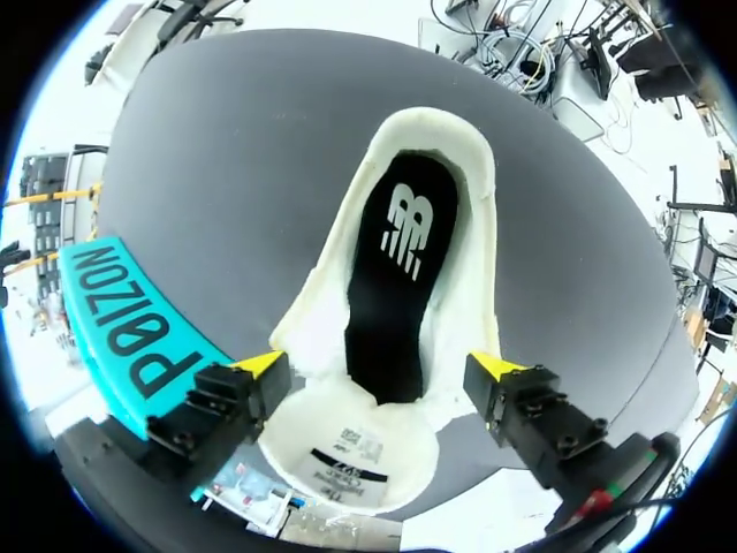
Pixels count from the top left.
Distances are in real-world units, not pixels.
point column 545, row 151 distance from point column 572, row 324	6.8 in
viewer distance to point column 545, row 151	6.3 in
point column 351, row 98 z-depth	6.9 in
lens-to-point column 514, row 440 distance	2.1 in
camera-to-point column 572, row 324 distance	7.3 in
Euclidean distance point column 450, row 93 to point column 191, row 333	15.5 in
